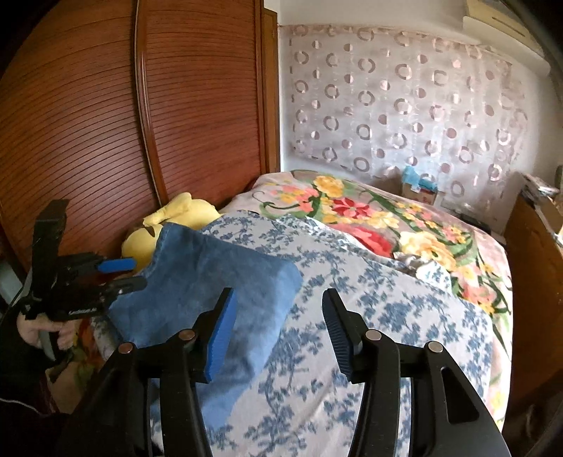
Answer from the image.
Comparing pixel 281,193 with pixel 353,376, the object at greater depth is pixel 281,193.
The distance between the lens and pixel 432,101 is 111.7 centimeters.
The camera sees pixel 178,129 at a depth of 74.6 centimeters.
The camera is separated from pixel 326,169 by 204.7 centimeters.
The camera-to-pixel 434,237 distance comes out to 87.4 centimeters.
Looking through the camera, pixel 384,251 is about 81.5 centimeters away.
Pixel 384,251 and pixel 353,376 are 85.3 centimeters apart.
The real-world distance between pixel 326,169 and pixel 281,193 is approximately 116.7 centimeters.
